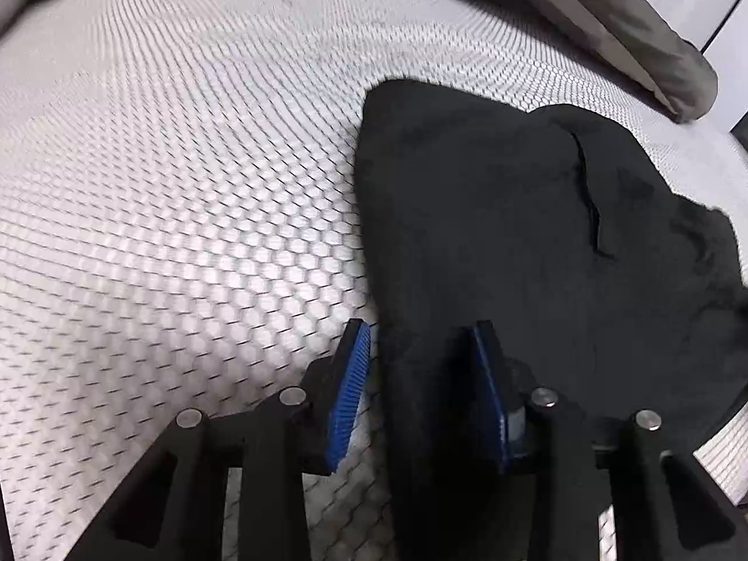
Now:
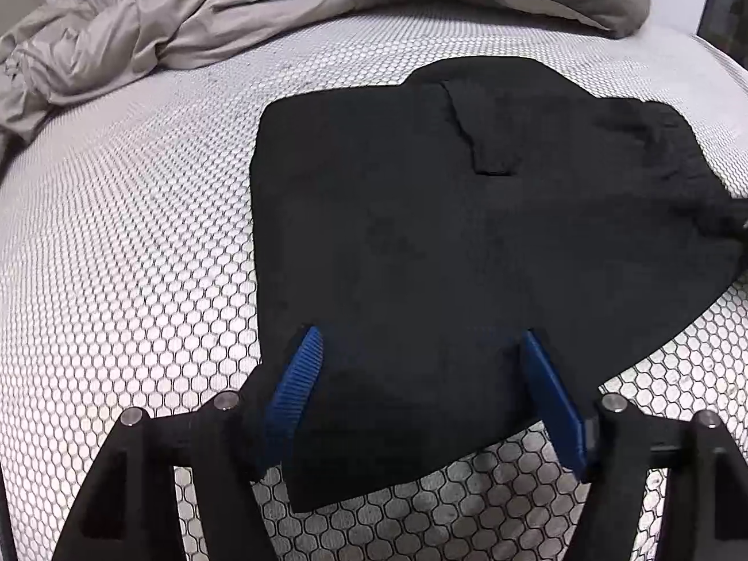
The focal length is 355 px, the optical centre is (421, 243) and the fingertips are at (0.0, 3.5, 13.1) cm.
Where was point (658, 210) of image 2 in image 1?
[699, 312]
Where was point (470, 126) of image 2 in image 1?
[597, 198]
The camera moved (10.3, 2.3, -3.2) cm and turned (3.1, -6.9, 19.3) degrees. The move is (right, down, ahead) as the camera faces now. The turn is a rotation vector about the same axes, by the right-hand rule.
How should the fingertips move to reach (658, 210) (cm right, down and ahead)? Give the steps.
In image 1: (699, 312)
Lens distortion: too large to triangulate
Depth by eye ≈ 21.5 cm
Right of the camera ≈ 17.1 cm
Down from the camera ≈ -2.4 cm
Offset = (right, down, depth) − fingertips = (17.1, -2.4, 21.5) − (0.0, 3.5, 13.1) = (17.1, -5.9, 8.4) cm
If I closed now, would that point be between the fingertips? no
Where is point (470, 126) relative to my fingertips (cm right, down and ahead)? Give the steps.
In image 1: (597, 198)
Lens distortion: too large to triangulate
Depth by eye ≈ 25.9 cm
Right of the camera ≈ 3.7 cm
Down from the camera ≈ -9.0 cm
Offset = (right, down, depth) − fingertips = (3.7, -9.0, 25.9) − (0.0, 3.5, 13.1) = (3.7, -12.5, 12.8) cm
If I closed now, would that point be between the fingertips? no
